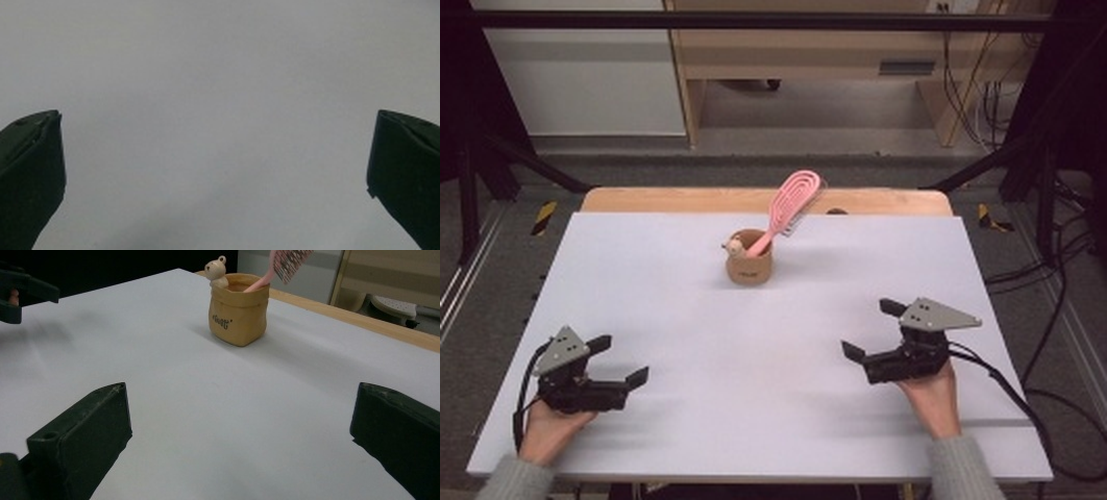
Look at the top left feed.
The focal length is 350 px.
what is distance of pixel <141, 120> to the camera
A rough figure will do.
Around 17 centimetres.
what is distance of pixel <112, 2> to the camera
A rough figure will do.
Around 24 centimetres.
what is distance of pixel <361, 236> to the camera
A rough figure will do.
Around 16 centimetres.
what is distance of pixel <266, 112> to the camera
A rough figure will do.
Around 20 centimetres.
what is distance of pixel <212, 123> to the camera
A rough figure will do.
Around 18 centimetres.
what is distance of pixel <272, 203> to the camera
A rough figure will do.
Around 16 centimetres.
